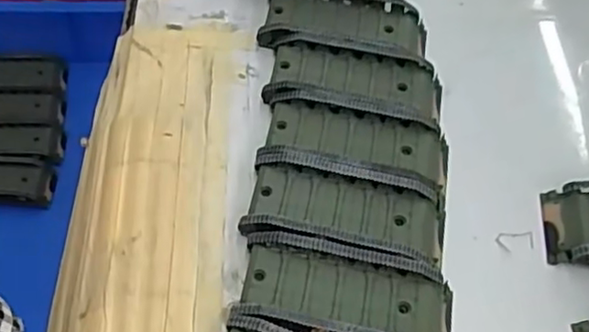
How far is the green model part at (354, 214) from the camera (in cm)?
31.2
